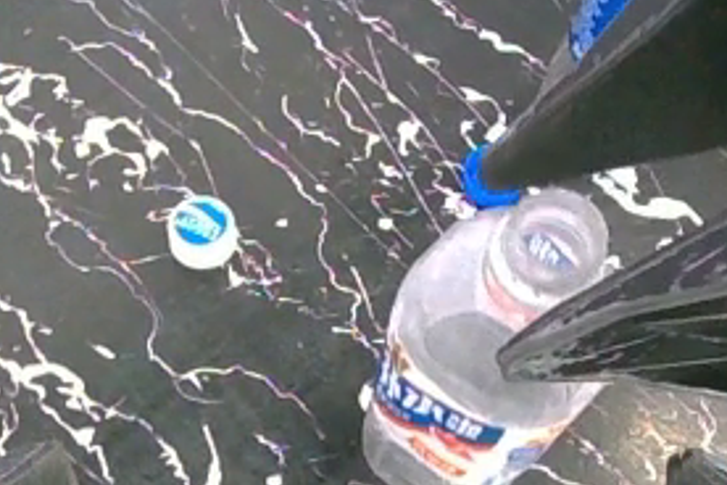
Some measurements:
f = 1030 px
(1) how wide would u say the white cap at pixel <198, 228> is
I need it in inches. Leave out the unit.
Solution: 1.2
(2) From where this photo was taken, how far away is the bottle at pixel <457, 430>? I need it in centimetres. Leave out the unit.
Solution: 32.8
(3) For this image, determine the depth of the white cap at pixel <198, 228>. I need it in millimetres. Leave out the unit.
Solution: 464
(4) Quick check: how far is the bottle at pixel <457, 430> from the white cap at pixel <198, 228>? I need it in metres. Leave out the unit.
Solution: 0.189
